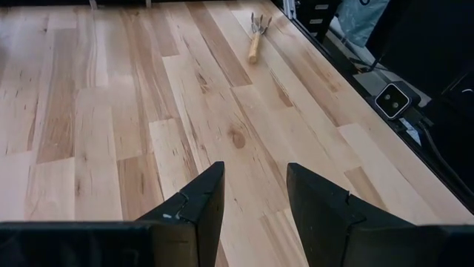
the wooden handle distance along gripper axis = 0.412 meters.
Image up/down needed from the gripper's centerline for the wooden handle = Up.
